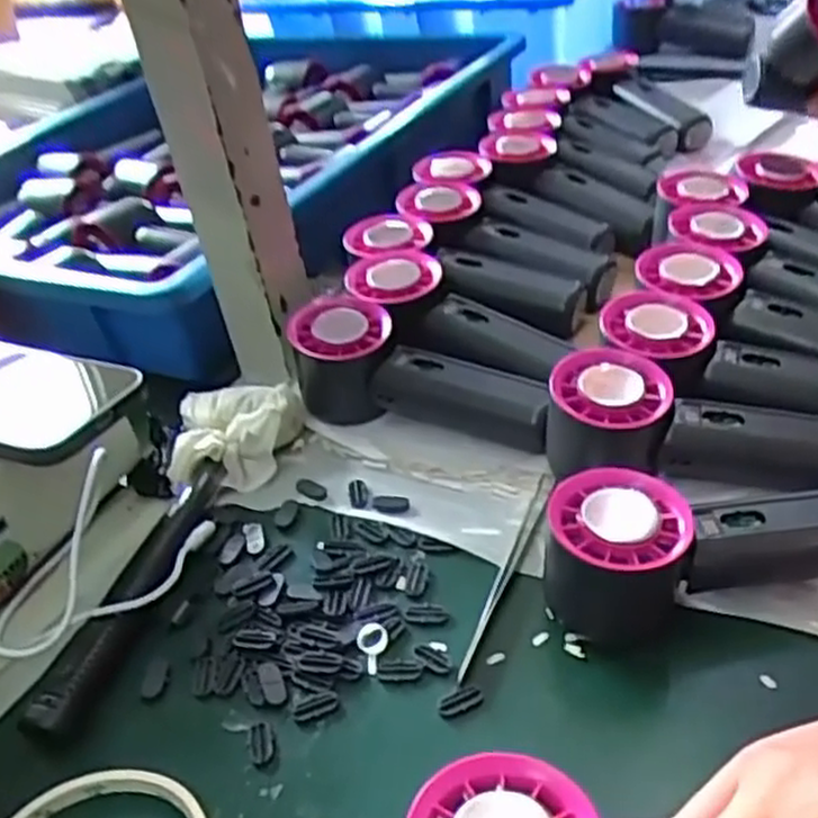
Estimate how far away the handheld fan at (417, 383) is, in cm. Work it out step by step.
Opposite edges: (293, 353), (545, 388)
Actual size across the view: about 14.2 cm
Size in the image = sqrt((545 - 293)^2 + (388 - 353)^2) = 254 px
Focal length: about 860 px
Depth = focal length * actual size / size in the image = 860 * 14.2 / 254 = 48.1 cm
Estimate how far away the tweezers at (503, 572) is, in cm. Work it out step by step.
Opposite edges: (551, 475), (458, 685)
Actual size across the view: about 10.6 cm
Size in the image = sqrt((551 - 458)^2 + (685 - 475)^2) = 230 px
Depth = focal length * actual size / size in the image = 860 * 10.6 / 230 = 39.6 cm
